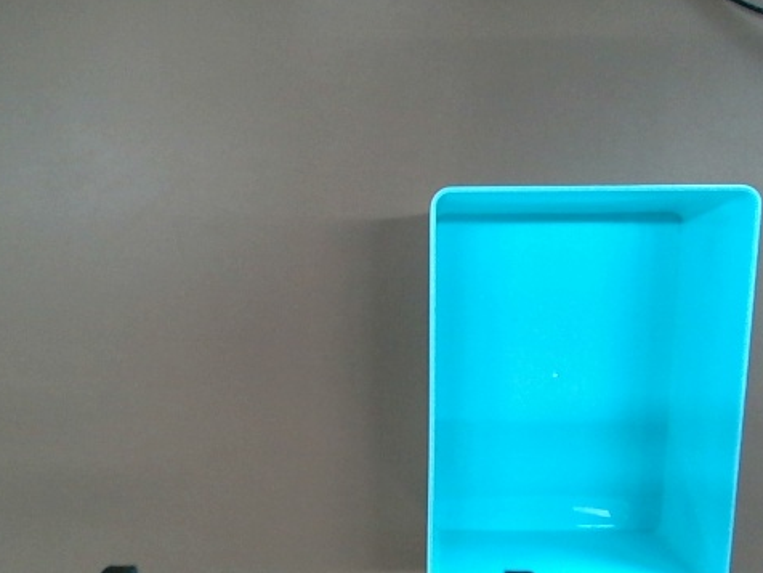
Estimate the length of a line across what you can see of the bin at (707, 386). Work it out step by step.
Real size: about 25.4 cm
Opposite edges: (428, 388), (743, 391)
Size in pixels = sqrt((743 - 428)^2 + (391 - 388)^2) = 315 px
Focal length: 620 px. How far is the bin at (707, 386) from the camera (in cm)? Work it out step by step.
Depth = focal length * real size / size in pixels = 620 * 25.4 / 315 = 50.0 cm
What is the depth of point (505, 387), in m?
0.572
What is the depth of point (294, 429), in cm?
58.2
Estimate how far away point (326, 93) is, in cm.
53.9
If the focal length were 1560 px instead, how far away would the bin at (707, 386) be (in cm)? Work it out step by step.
Depth = focal length * real size / size in pixels = 1560 * 25.4 / 315 = 125.8 cm
